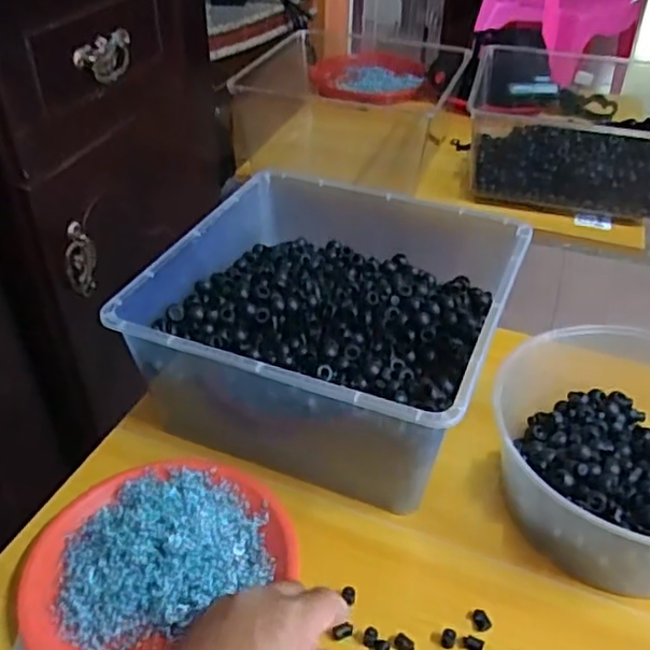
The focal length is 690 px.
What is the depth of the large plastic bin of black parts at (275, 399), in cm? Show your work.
Opposite edges: (122, 288), (468, 410)
Physical span ≈ 35.1 cm
Span in the image = √((468 - 122)² + (410 - 288)²) = 367 px
Depth = focal length · physical span / span in the image = 690 · 35.1 / 367 = 66.0 cm
